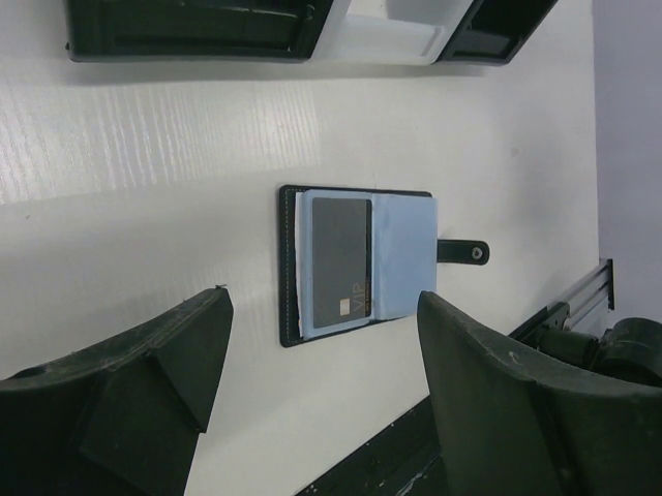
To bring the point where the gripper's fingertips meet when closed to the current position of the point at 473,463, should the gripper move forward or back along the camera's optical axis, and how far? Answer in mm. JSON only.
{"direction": "back", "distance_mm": 63}

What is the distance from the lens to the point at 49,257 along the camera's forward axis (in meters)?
0.177

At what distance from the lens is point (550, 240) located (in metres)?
0.529

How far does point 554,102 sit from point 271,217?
454 millimetres

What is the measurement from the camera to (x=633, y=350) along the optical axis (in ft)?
1.345

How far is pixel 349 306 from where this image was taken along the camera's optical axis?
285 millimetres

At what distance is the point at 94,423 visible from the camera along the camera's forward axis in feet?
0.219

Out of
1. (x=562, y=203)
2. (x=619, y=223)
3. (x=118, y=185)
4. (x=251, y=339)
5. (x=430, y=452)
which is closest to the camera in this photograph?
(x=118, y=185)

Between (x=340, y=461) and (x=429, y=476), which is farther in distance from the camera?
(x=429, y=476)

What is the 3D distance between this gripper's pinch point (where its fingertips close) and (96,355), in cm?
8.0

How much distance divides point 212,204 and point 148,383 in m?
0.153

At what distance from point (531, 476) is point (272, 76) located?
242mm

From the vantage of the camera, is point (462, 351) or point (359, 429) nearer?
point (462, 351)

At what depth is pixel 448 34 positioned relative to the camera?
0.281m

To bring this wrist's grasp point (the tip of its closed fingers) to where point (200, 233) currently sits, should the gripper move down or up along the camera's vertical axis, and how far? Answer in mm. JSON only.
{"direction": "up", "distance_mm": 27}

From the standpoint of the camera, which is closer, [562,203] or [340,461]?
[340,461]

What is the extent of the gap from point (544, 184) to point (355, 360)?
36.2 cm

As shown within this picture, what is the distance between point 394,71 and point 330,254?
0.523 feet

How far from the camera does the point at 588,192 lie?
0.614 m

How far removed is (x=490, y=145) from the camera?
16.43 inches

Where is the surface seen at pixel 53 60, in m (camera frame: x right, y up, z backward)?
(-0.123, 0.084, -0.175)

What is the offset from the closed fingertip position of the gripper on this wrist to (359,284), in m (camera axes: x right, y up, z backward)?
(0.022, -0.007, -0.140)

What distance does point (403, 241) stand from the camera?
0.319 m

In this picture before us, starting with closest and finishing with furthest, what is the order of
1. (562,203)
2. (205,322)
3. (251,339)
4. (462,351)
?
(462,351) < (205,322) < (251,339) < (562,203)

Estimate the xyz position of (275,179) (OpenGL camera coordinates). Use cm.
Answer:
(-3.7, 4.5, -25.1)

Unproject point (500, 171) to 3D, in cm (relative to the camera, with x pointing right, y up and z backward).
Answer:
(17.7, 8.7, -43.3)

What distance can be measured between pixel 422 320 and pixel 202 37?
0.156m
